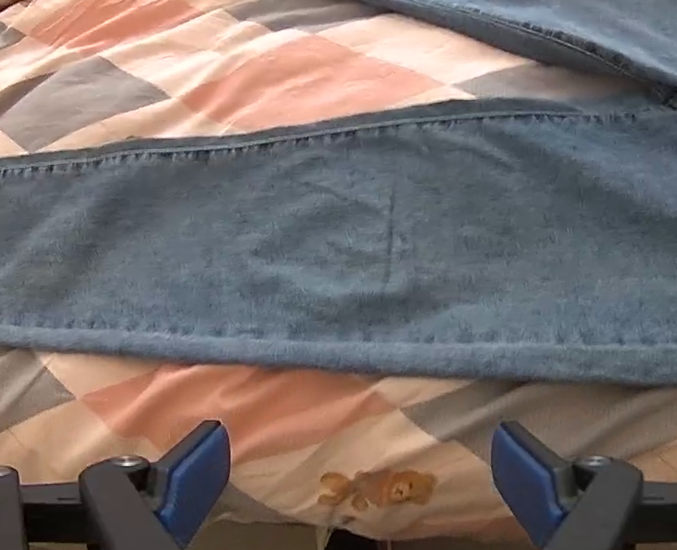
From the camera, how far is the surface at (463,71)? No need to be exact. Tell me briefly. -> It's about 481 mm away.
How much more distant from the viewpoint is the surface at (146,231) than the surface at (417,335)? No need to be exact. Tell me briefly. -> About 64 mm further away.
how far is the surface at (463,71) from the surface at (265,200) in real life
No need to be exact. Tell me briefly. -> Approximately 200 mm.
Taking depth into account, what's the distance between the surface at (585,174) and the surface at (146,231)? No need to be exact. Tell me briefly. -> Roughly 333 mm.
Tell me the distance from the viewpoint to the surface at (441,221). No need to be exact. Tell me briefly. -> Close to 416 mm.
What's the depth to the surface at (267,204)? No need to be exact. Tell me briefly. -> The depth is 440 mm.
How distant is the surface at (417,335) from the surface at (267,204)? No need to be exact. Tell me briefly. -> Roughly 148 mm.
